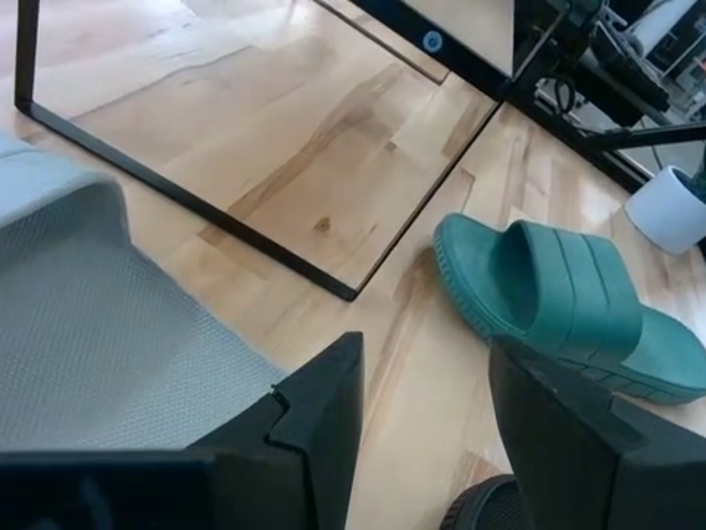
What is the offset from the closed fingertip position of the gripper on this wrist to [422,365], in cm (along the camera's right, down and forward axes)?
(1.8, 3.1, 13.2)

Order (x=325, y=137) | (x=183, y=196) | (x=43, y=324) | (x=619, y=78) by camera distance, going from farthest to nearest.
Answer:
(x=619, y=78) > (x=325, y=137) > (x=183, y=196) > (x=43, y=324)

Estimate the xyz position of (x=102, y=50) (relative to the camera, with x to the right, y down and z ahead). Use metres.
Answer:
(-0.148, -0.127, 0.291)

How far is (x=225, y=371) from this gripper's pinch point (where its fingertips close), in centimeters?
10.6

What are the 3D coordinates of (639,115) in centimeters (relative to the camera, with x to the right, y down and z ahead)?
(52.2, -27.3, 83.2)

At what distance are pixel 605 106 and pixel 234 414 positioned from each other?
907 millimetres

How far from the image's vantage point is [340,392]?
77 mm

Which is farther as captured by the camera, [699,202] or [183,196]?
[699,202]

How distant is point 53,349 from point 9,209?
4.8cm

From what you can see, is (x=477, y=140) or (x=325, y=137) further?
(x=477, y=140)

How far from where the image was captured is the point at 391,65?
0.479 m

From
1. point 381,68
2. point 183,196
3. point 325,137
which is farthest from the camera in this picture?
point 381,68

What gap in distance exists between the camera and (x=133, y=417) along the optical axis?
6.53 inches

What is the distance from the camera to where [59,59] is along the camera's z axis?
26.8 cm

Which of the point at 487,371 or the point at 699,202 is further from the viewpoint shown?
the point at 699,202

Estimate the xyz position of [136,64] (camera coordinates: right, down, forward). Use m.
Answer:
(-0.132, -0.123, 0.301)

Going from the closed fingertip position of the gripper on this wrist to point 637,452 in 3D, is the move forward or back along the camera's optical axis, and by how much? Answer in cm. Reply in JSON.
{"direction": "back", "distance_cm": 5.4}

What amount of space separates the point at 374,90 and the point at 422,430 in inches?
12.60

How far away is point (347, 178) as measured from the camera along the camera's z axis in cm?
32.8

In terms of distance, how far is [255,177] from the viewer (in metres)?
0.286

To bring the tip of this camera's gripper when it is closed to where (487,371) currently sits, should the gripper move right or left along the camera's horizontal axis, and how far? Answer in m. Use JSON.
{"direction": "right", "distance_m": 0.058}

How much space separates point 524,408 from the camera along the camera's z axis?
8.3 centimetres

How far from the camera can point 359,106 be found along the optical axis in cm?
40.1

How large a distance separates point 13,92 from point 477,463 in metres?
0.270

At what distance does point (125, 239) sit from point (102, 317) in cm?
3.6

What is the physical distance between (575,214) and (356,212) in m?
0.289

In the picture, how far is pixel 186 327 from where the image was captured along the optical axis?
192 millimetres
